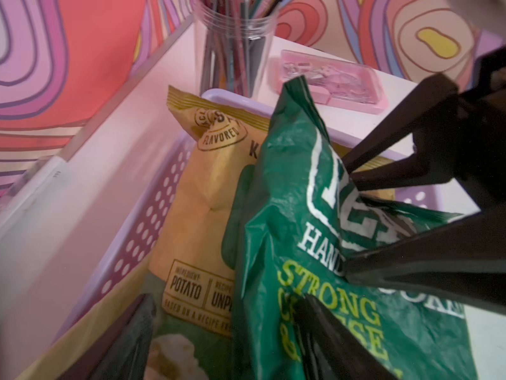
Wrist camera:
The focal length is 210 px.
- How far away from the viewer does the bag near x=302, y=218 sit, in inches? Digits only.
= 4.1
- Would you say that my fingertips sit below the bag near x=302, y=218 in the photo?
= yes
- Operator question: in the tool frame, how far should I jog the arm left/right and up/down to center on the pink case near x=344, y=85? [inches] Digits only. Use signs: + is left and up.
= -8.6, 2.7
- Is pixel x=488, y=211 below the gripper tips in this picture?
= no
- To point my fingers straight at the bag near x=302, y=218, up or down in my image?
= up
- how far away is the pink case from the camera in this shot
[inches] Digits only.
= 15.1
